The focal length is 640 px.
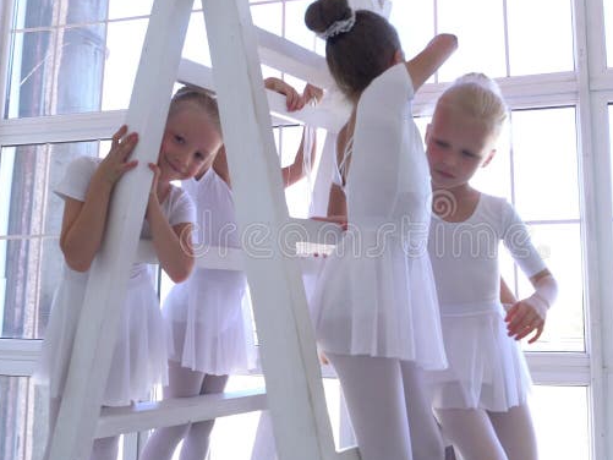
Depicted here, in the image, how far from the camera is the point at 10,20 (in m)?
2.66

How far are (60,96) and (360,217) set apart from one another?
6.57 ft

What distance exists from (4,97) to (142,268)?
69.0 inches

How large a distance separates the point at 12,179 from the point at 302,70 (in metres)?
1.85

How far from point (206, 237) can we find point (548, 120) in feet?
3.85

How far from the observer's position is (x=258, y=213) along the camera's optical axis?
917mm

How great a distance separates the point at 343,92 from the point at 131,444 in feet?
5.05

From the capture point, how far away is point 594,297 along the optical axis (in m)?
1.75

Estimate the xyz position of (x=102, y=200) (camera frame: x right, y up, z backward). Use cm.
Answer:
(-30, 4, -96)

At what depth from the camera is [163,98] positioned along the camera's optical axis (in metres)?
0.97

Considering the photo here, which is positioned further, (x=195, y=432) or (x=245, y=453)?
(x=245, y=453)

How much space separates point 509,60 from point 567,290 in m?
0.74

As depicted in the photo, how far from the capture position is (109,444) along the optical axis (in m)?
1.18

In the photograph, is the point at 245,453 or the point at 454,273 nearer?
the point at 454,273

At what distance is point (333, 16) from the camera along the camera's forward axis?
1.07 meters

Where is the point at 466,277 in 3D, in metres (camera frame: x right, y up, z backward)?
(0.32, -0.09, -1.24)

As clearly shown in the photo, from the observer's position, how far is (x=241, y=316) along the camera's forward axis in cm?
131

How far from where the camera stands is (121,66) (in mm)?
2508

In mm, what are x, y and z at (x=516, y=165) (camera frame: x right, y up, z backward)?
(656, 200, -1931)

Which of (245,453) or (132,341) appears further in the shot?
(245,453)

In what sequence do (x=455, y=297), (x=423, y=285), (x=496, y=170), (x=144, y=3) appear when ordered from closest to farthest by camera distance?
(x=423, y=285) → (x=455, y=297) → (x=496, y=170) → (x=144, y=3)

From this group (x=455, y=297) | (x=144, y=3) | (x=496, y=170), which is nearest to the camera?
(x=455, y=297)

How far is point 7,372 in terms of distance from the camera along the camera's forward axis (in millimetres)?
2422
